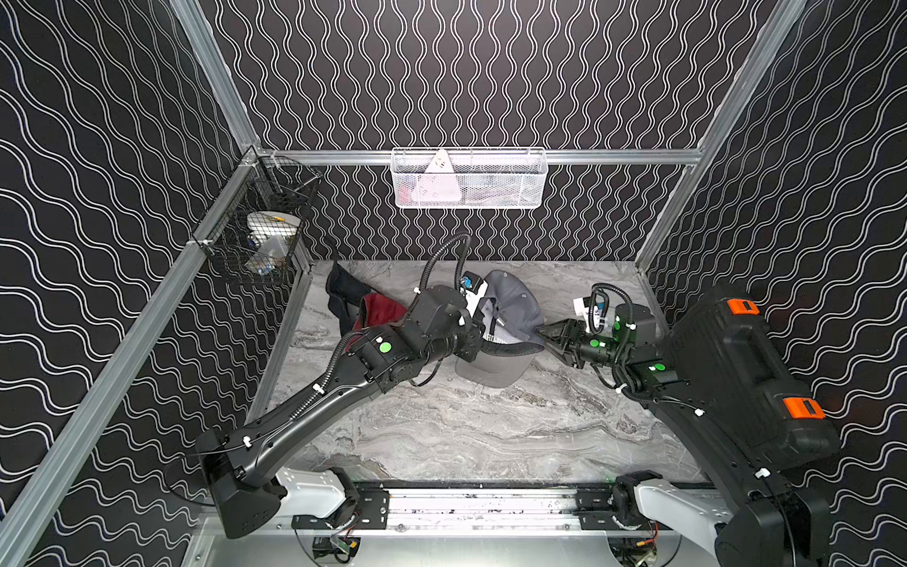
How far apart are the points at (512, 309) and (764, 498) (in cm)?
46.8
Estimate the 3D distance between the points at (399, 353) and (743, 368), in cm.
71.5
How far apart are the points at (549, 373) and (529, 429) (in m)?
0.17
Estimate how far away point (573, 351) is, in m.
0.67
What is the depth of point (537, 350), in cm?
73.8
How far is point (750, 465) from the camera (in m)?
0.44
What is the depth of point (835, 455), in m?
0.59
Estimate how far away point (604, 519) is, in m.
0.74
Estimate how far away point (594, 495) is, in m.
0.77
